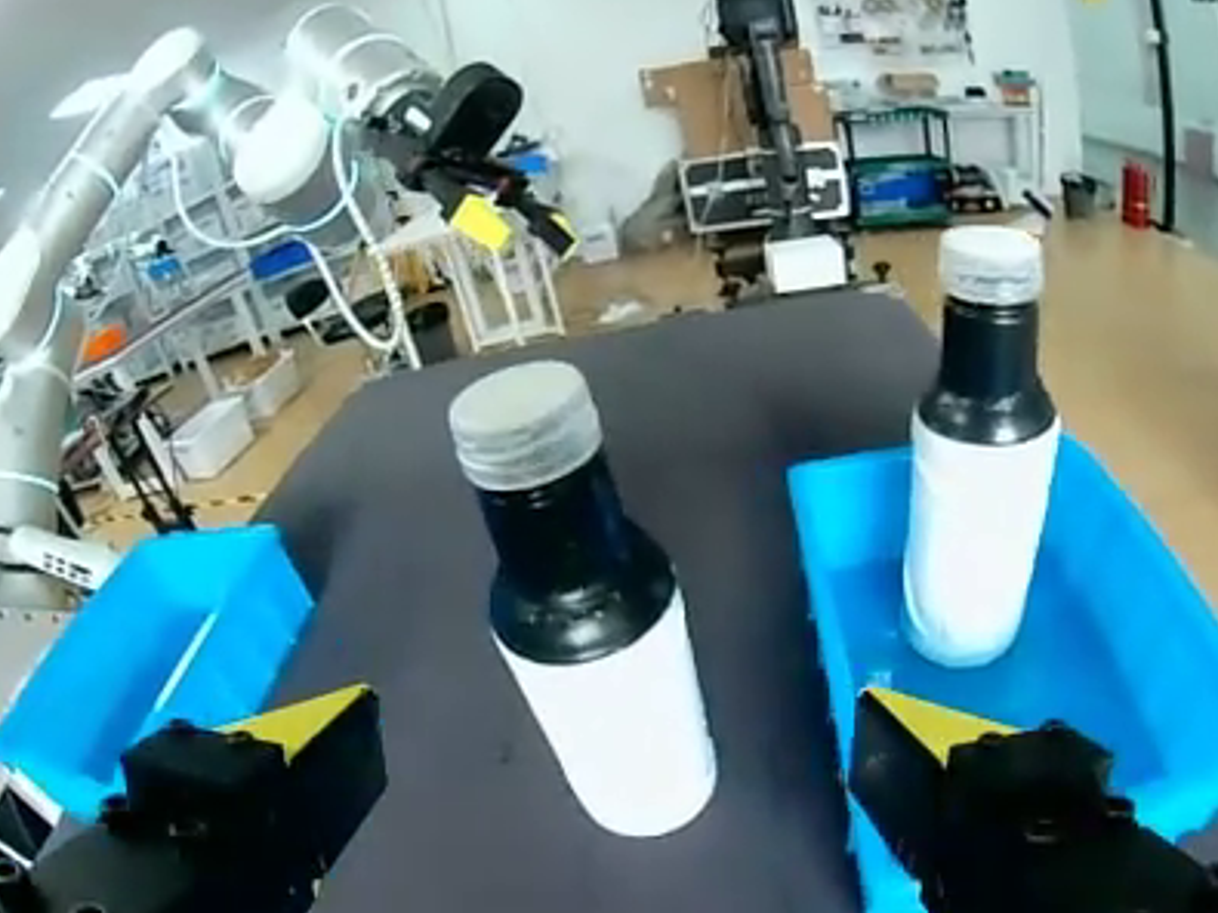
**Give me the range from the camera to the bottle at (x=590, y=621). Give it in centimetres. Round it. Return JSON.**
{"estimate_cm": 19}

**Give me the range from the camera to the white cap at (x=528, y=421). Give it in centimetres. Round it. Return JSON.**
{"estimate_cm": 16}

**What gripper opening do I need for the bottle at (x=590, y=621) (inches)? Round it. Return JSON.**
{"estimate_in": 2}

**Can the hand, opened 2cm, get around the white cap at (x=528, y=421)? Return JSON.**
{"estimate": false}

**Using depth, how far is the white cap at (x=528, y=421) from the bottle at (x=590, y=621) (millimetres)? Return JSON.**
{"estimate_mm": 63}

